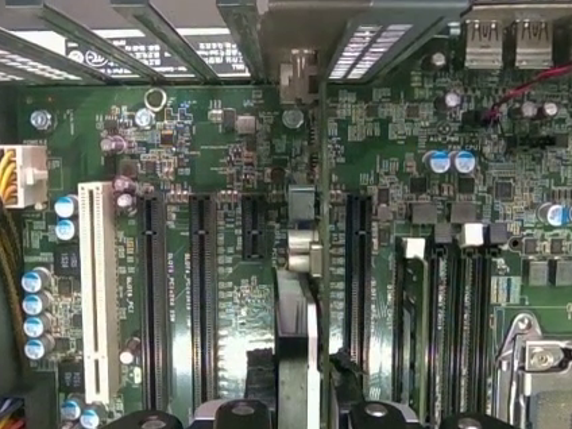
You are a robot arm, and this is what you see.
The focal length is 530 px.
[INFO] the spot at [78, 116] depth (from camera): 21 cm.
[INFO] depth of the motherboard seen at [221, 127]: 21 cm.
[INFO] depth reading for the spot at [72, 239]: 21 cm.
[INFO] measured depth of the spot at [444, 329]: 21 cm.
